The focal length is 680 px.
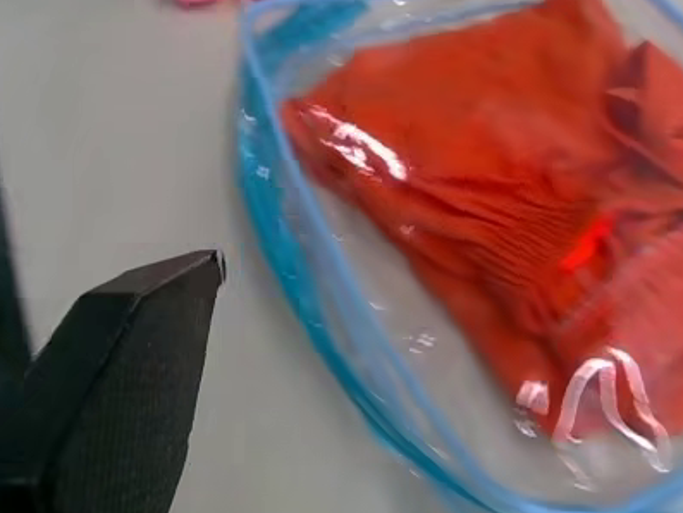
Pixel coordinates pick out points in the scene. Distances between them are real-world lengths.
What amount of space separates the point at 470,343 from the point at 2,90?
28.0 centimetres

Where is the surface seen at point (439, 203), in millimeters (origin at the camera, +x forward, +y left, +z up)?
(259, -38, 20)

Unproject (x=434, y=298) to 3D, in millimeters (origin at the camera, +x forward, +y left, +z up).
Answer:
(268, -37, -16)

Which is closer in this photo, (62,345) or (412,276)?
(62,345)

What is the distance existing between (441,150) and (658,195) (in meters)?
0.084

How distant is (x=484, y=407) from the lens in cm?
24.2

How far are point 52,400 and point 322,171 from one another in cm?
22.8

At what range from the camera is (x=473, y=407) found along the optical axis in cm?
24.3

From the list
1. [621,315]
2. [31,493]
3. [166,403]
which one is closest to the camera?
[31,493]

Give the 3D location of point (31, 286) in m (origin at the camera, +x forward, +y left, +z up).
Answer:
(0.296, 0.129, -0.012)

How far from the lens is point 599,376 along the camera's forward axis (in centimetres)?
22.2

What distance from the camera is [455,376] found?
0.250m

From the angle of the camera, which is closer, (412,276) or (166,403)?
(166,403)

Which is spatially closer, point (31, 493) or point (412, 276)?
point (31, 493)

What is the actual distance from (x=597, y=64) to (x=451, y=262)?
11.5 cm

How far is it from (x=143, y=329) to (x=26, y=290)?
24.5cm

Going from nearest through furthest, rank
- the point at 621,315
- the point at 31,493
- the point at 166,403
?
the point at 31,493 → the point at 166,403 → the point at 621,315

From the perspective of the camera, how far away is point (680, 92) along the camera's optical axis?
26.9cm

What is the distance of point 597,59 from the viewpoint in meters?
0.286

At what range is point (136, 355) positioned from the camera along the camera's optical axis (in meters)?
0.074

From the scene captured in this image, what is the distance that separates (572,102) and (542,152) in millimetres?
33

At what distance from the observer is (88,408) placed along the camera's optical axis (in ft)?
0.209

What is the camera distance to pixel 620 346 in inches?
8.69
